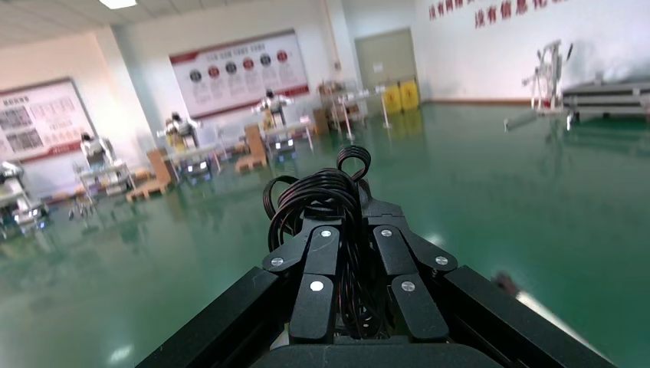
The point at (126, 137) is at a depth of 5.9 meters.
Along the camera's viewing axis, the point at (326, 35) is 6.3 meters out.
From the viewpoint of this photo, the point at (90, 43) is 5.4 meters away.
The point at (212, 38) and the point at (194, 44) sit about 0.3 meters from each other.
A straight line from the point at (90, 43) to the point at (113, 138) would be 1.6 meters long.
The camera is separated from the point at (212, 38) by 5.9 meters.
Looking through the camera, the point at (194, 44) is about 5.8 meters away.
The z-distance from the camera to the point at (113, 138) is 5.8 meters.
